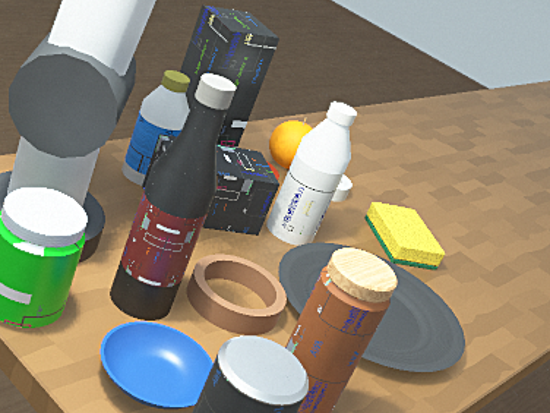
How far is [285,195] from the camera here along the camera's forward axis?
38.83 inches

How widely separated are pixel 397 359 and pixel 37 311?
0.359 meters

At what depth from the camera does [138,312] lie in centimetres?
77.5

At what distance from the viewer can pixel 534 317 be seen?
1.067 meters

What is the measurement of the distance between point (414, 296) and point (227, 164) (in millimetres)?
256

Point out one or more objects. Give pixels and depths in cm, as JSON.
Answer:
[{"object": "jar", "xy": [32, 257], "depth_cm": 66.7}, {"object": "bottle", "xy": [313, 177], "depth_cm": 96.2}]

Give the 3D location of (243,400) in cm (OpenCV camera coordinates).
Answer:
(-2.1, 12.7, 56.5)

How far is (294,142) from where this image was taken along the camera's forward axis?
113.6 centimetres

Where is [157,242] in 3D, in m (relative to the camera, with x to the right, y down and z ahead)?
(-0.102, 0.031, 0.740)

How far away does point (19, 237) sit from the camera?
66.4cm

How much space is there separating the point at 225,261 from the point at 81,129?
0.737 ft

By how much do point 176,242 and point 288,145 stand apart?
423 mm

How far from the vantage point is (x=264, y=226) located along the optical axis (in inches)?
39.94

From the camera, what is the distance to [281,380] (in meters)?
0.582

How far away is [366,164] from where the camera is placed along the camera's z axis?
1.287 meters
